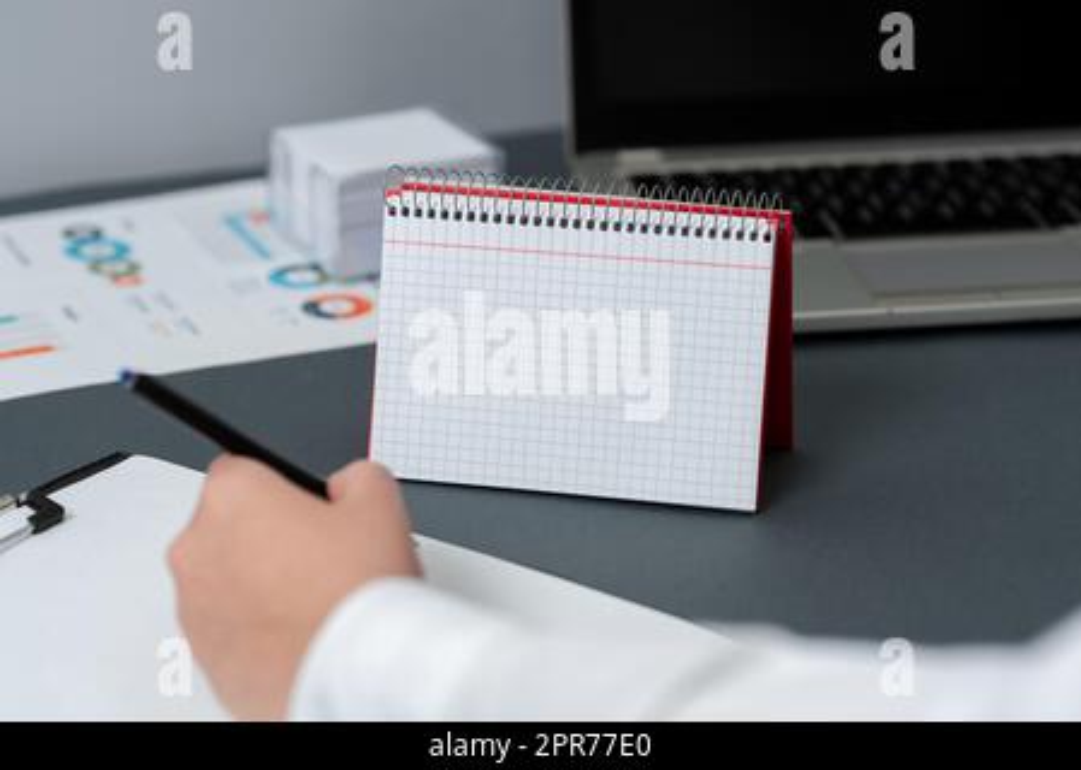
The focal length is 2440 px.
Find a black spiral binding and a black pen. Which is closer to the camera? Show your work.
Black spiral binding: at (576, 215), depth ≈ 86.0 cm
Black pen: at (217, 429), depth ≈ 76.4 cm
Comparison: 76.4 < 86.0
Closer: black pen
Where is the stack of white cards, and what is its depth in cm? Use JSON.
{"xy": [355, 179], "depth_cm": 103.8}
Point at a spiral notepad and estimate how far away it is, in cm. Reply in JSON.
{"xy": [583, 340], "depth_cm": 86.2}
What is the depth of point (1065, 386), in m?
0.957
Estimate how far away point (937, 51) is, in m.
1.112
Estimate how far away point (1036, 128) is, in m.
1.135
